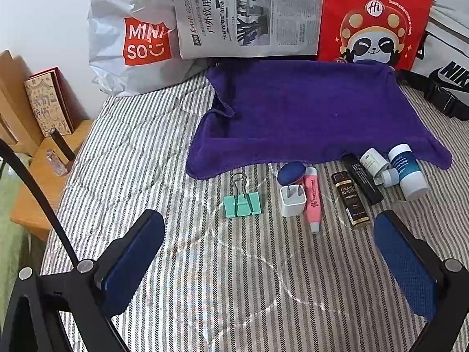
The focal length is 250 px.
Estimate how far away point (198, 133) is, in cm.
33.5
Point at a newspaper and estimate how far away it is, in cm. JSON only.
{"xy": [241, 3], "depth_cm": 38.5}
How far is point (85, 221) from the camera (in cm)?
25.8
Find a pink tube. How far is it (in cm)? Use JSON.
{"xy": [311, 181], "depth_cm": 30.5}
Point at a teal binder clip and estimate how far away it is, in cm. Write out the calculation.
Pixel: (245, 203)
Opposite edges: (223, 197), (256, 192)
Apparent span = sqrt((256 - 223)^2 + (197 - 192)^2) = 33 px
Real span: about 3.9 cm
Depth = focal length * real span / apparent span = 250 * 3.9 / 33 = 29.5 cm
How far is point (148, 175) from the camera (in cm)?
31.8
